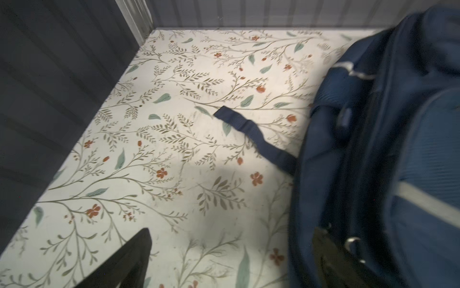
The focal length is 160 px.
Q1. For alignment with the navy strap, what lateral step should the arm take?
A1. right 63 millimetres

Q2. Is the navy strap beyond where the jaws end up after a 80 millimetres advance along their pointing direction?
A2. yep

